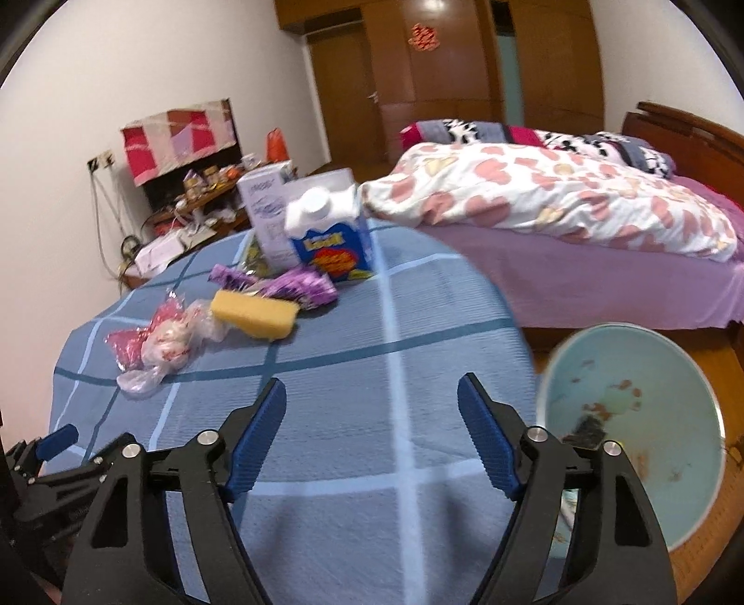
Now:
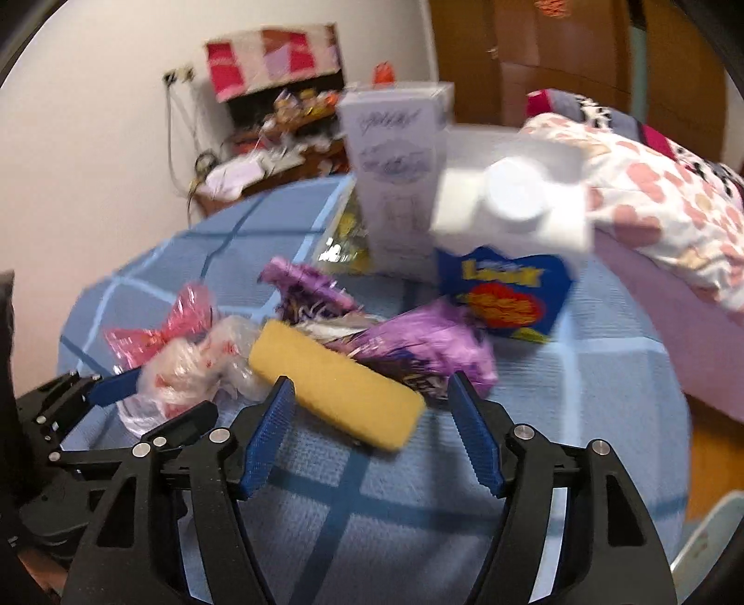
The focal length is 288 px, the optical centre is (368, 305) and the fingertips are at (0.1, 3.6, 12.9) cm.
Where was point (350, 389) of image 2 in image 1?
[260, 306]
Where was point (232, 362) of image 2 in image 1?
[200, 319]
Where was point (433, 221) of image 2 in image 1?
[285, 226]
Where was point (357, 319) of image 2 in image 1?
[261, 283]
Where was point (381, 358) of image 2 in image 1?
[275, 294]
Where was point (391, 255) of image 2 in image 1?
[278, 260]
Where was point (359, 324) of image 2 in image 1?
[262, 285]
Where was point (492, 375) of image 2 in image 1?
[331, 290]
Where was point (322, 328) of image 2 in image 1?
[245, 294]
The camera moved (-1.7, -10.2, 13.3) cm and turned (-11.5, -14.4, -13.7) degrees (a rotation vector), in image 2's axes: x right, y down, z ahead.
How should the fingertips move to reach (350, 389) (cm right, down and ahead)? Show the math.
In image 1: (260, 306)
Lens distortion: small
Without the rotation = (260, 306) rotated by (11.5, 14.4, 13.7) degrees = (344, 233)
Parallax in y = 233 - 389 = -156 px
Pixels from centre = 233 - 305 = -72 px
Depth = (focal length * move down - pixels from centre * move ahead) / parallax = (288 * (-10.2) - (-72) * 13.3) / (-156) = (-2937.6 - (-957.6)) / (-156) = -1980 / (-156) = 12.7 cm
Right of the camera: about -0.8 cm
Down from the camera: about 3.9 cm
Offset = (right, down, depth) - fingertips = (-0.8, 3.9, 12.7) - (0.1, 3.6, 12.9) = (-0.9, 0.3, -0.2) cm
If I closed now, would that point be between the fingertips? yes
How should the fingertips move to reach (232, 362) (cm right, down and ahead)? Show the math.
In image 1: (200, 319)
Lens distortion: too large to triangulate
Depth: about 14.0 cm
Right of the camera: about -7.3 cm
Down from the camera: about 3.1 cm
Offset = (right, down, depth) - fingertips = (-7.3, 3.1, 14.0) - (0.1, 3.6, 12.9) = (-7.4, -0.5, 1.1) cm
If I closed now, would that point be between the fingertips? no
